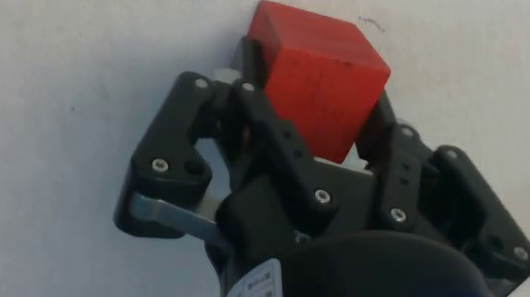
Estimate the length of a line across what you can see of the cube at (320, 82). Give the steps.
Physical span ≈ 4.9 cm
Edge pixels: (263, 50), (371, 110)
Span in pixels = √((371 − 263)² + (110 − 50)²) = 124 px
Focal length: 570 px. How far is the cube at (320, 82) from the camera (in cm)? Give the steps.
Distance from the camera = focal length × physical span ÷ span in pixels = 570 × 4.9 ÷ 124 = 22.5 cm
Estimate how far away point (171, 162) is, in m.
0.155
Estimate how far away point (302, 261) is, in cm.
11.8
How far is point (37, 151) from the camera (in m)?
0.278
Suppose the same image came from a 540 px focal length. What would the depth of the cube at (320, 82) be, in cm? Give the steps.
Distance from the camera = focal length × physical span ÷ span in pixels = 540 × 4.9 ÷ 124 = 21.3 cm
